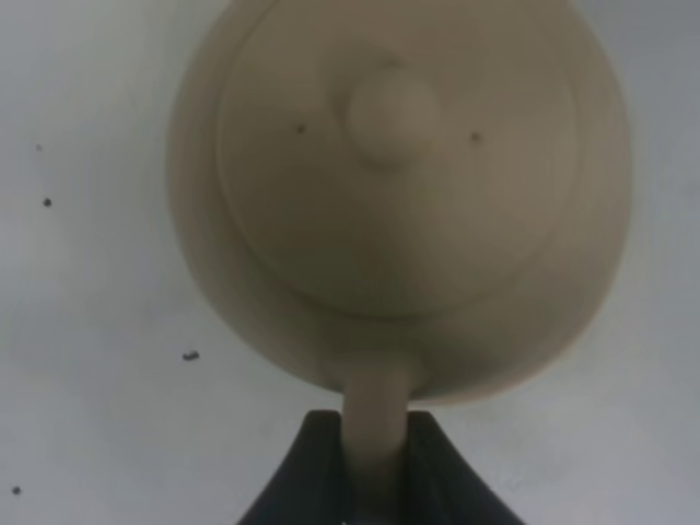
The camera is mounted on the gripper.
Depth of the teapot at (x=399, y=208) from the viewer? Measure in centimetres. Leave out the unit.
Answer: 17.1
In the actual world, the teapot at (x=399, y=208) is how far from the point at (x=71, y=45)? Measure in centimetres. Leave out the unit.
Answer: 10.4
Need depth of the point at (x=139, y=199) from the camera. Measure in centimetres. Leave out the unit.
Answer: 19.1
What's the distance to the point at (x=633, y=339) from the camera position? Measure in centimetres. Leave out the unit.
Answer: 19.4
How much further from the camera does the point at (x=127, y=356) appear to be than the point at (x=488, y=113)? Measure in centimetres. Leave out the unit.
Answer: 2.6
